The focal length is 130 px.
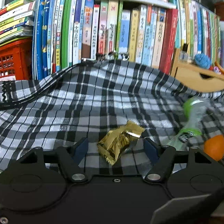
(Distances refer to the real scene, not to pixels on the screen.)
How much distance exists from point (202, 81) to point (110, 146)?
13.02 inches

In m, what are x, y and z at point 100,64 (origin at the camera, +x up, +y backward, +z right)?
(0.102, -0.267, -0.026)

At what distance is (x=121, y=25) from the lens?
27.4 cm

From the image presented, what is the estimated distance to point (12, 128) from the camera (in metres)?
0.17

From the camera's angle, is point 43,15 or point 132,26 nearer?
point 43,15

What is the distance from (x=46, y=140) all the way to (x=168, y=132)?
7.29 inches

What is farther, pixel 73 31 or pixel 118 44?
pixel 118 44

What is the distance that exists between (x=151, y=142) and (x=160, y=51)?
264 mm

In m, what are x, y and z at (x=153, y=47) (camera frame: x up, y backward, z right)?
(0.164, -0.290, 0.104)

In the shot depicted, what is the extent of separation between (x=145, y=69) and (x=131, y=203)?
0.28 metres

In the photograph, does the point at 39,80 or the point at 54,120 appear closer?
the point at 54,120

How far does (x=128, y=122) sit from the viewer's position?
0.617 feet

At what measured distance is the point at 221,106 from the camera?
0.942 ft

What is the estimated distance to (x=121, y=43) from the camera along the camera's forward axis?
0.994 ft

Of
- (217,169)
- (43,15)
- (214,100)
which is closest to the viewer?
(217,169)

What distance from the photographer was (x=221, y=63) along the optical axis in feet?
1.05

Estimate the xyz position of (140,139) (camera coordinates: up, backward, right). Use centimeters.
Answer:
(-3.8, -17.3, 3.9)

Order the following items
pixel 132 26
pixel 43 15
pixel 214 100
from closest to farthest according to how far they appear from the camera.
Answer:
pixel 43 15, pixel 132 26, pixel 214 100

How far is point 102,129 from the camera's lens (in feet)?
0.62

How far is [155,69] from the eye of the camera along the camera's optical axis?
27.7cm

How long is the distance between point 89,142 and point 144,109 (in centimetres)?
13.0

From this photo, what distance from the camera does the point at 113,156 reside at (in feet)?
0.47

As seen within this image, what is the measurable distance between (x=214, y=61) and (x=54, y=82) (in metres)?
0.51
